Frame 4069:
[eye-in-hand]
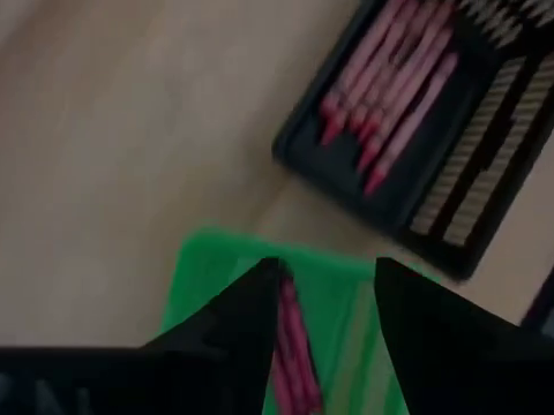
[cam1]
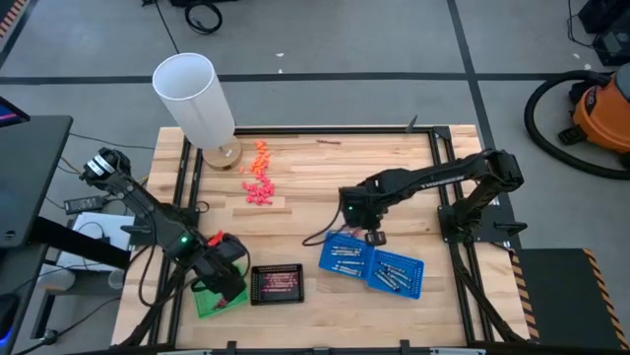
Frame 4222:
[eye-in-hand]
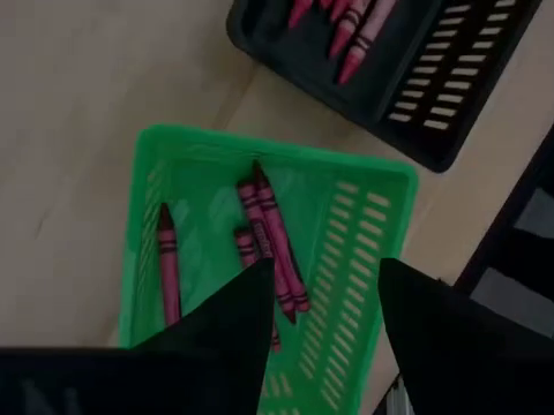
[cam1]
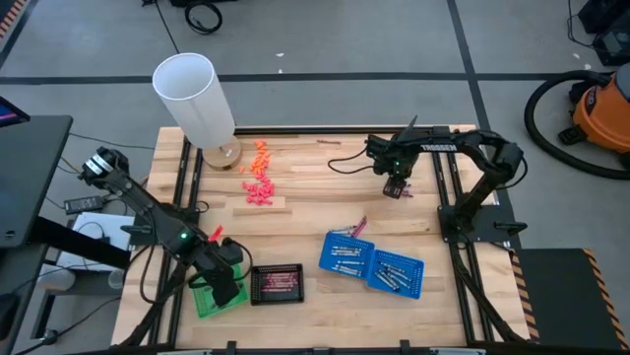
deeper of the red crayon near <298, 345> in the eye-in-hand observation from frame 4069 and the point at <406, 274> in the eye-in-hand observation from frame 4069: The red crayon near <298, 345> in the eye-in-hand observation from frame 4069.
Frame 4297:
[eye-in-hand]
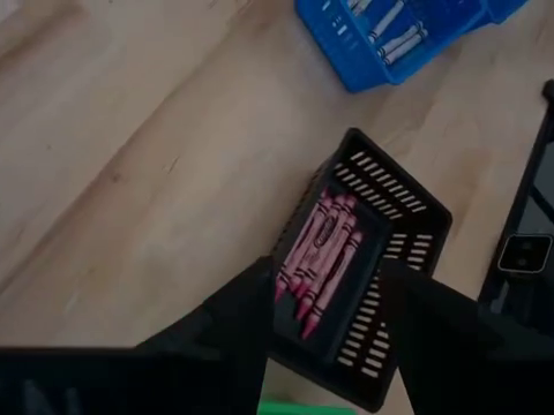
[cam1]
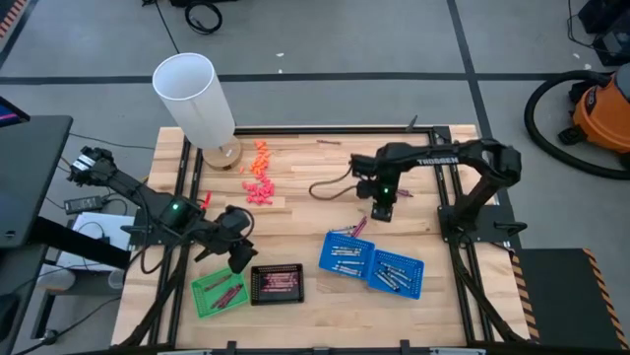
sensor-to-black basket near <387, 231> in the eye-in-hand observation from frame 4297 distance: 0.314 m.
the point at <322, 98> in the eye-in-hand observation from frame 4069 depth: 0.190 m.
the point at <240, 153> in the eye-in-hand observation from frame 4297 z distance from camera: 0.274 m.
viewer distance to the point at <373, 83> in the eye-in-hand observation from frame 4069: 0.197 m.
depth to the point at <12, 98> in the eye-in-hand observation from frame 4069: 0.167 m.
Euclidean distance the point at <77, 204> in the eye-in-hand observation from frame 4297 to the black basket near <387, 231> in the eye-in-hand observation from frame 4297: 0.230 m.
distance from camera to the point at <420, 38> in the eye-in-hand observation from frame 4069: 0.202 m.
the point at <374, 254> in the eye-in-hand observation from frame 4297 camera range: 0.308 m.
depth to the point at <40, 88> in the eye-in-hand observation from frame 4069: 0.169 m.
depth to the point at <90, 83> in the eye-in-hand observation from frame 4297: 0.238 m.
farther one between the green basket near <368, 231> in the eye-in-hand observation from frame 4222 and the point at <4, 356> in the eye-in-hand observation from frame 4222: The green basket near <368, 231> in the eye-in-hand observation from frame 4222.
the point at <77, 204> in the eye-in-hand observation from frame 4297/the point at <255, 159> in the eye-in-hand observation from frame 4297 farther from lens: The point at <255, 159> in the eye-in-hand observation from frame 4297.
